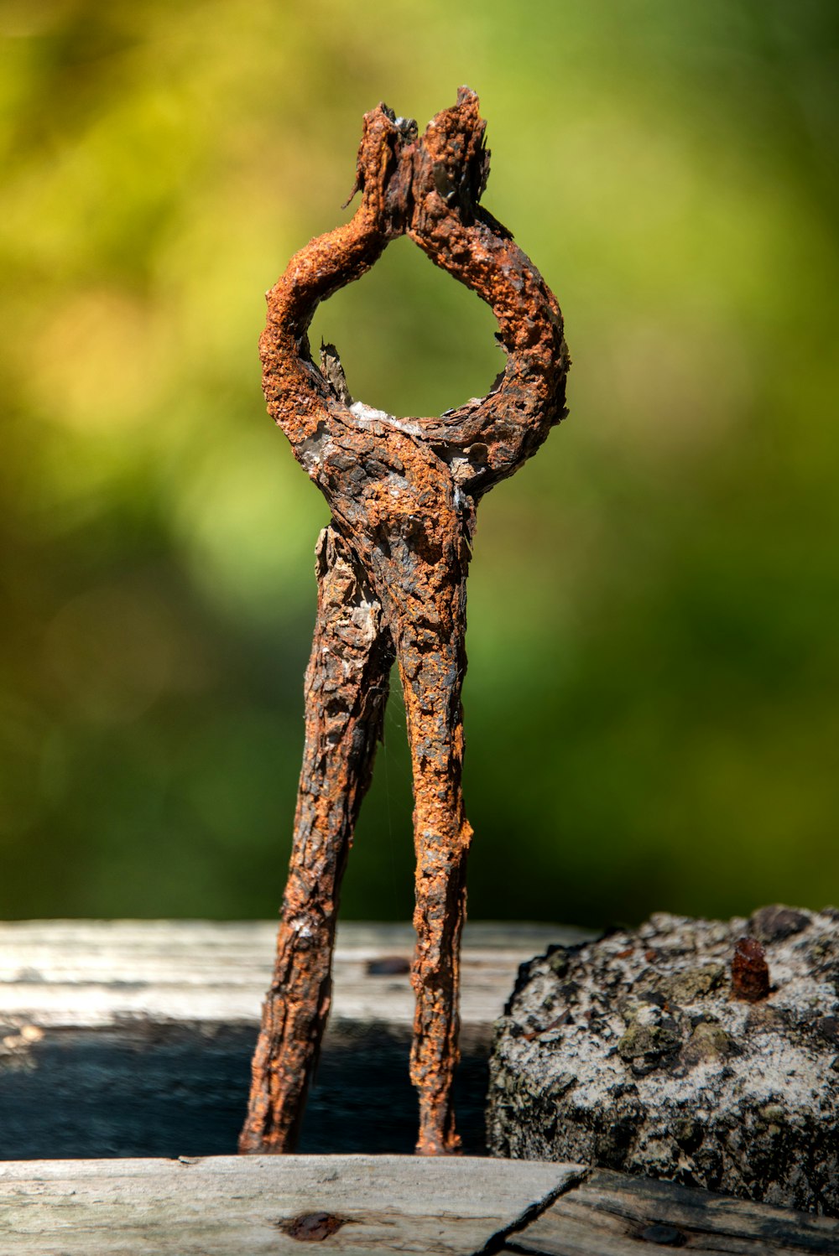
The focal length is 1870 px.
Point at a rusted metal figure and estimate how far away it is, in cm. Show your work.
Pixel: (391, 585)
Opposite edges: (285, 1150), (466, 88)
Size in the image = √((466 - 285)² + (1150 - 88)²) = 1077 px
True size ≈ 19.5 cm
Distance from the camera = focal length × true size / size in the image = 1870 × 19.5 / 1077 = 33.9 cm
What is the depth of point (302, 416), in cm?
34.2
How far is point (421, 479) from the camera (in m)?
0.334
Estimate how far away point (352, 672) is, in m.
0.351
